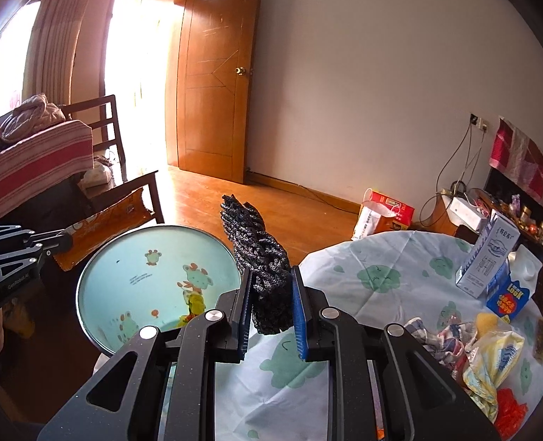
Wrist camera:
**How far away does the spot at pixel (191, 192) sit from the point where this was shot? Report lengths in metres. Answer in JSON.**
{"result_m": 1.72}

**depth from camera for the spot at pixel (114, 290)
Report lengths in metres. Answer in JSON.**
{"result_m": 0.26}

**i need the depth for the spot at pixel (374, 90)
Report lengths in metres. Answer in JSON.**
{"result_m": 1.19}

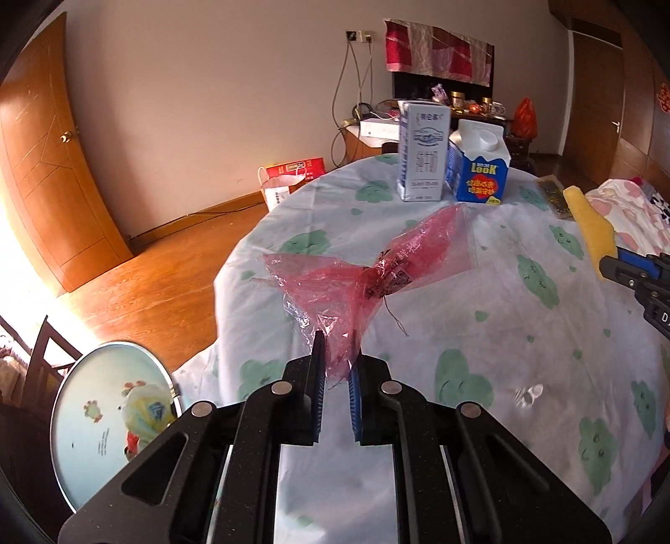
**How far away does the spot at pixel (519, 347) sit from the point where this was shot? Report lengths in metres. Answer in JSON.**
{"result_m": 0.16}

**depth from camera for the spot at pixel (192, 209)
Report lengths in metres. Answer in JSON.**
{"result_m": 1.48}

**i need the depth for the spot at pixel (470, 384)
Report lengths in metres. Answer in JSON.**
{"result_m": 0.15}

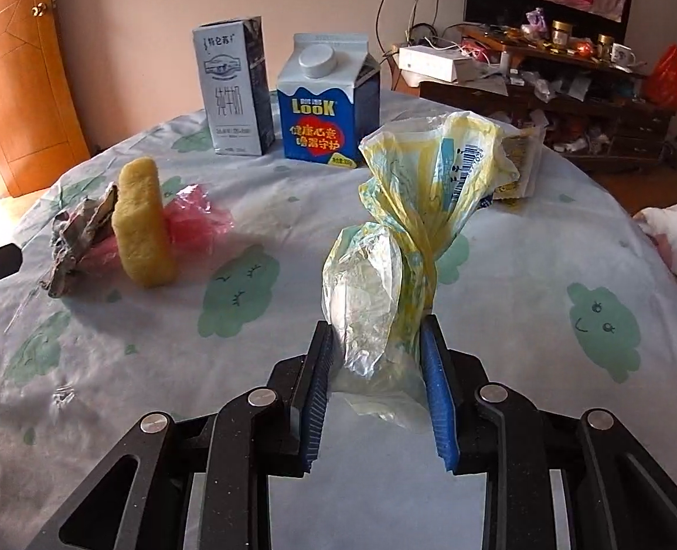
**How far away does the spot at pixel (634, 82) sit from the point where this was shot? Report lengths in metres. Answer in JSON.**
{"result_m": 1.06}

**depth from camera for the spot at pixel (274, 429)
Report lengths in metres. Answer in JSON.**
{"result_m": 0.08}

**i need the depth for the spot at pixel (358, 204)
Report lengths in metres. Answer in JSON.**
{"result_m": 0.26}

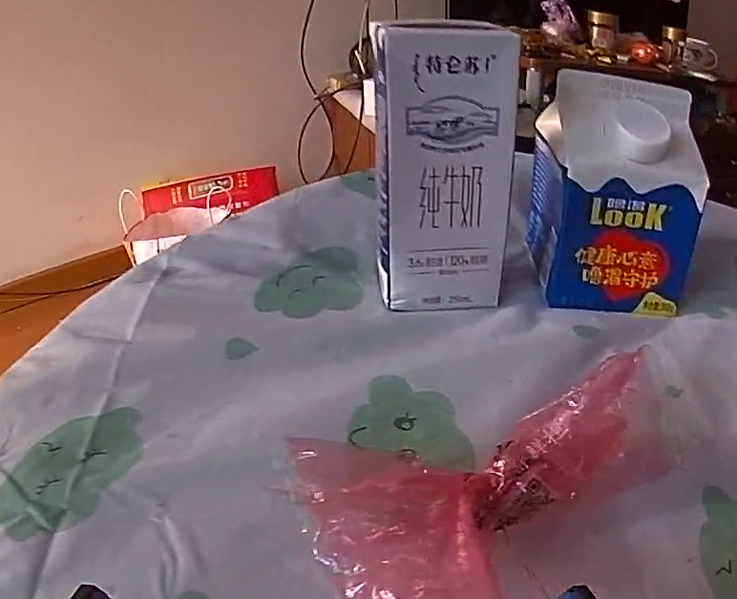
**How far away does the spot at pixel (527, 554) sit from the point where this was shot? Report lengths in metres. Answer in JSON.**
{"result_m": 0.17}

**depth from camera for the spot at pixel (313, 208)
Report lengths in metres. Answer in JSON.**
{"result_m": 0.36}

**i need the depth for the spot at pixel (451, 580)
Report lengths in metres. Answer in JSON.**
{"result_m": 0.15}

